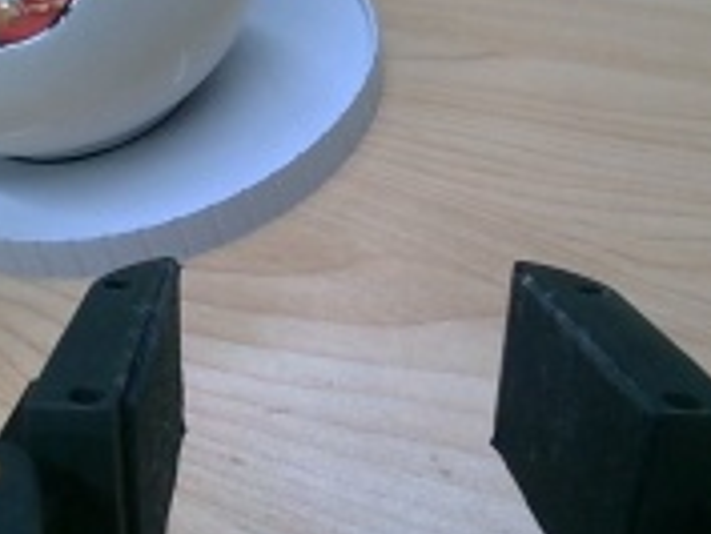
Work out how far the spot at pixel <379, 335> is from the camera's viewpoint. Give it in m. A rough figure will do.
about 0.22 m
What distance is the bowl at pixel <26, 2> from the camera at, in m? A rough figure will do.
about 0.28 m
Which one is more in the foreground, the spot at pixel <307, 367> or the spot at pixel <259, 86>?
the spot at pixel <307, 367>
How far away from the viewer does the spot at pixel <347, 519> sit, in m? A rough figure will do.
about 0.19 m
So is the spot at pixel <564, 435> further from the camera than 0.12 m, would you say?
nope
